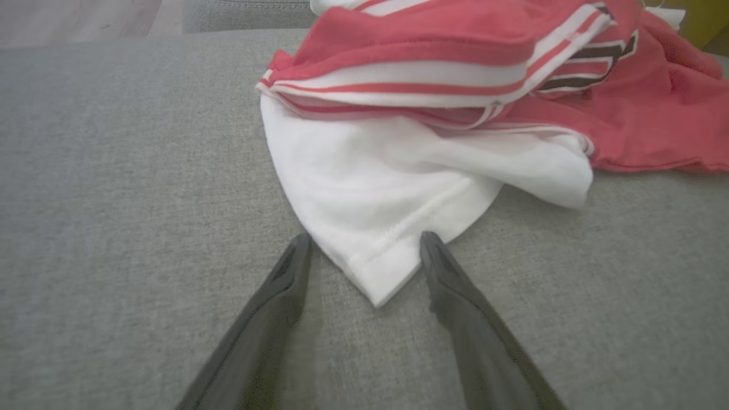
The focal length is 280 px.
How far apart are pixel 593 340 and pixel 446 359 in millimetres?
53

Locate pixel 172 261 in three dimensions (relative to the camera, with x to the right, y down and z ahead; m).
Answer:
(-0.065, 0.015, 0.092)

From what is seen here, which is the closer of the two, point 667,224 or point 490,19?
point 490,19

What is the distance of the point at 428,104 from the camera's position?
0.100 m

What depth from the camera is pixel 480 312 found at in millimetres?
68

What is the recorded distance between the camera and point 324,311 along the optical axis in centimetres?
8.8

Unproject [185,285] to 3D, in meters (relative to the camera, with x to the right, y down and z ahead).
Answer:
(-0.058, 0.022, 0.088)

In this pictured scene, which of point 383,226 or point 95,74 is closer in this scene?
point 383,226

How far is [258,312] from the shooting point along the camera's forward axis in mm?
71

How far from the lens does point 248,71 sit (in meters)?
0.161

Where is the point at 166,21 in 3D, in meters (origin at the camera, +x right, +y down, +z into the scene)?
(-0.668, -0.663, 0.897)

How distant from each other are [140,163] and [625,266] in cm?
20.2

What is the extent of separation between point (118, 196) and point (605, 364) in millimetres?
184

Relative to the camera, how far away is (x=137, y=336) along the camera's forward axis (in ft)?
0.260

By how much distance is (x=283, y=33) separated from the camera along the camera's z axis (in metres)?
0.199

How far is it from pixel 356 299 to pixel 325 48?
0.096 metres

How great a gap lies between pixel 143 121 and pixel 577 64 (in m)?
0.216

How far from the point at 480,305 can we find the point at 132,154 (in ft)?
0.482

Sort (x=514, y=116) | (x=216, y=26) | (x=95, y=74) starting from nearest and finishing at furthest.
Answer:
(x=514, y=116) → (x=95, y=74) → (x=216, y=26)

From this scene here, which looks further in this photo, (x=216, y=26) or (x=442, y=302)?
(x=216, y=26)

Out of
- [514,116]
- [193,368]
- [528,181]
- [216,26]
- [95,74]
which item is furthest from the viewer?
[216,26]

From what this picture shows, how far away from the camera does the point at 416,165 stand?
0.109 metres

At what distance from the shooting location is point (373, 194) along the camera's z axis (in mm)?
102
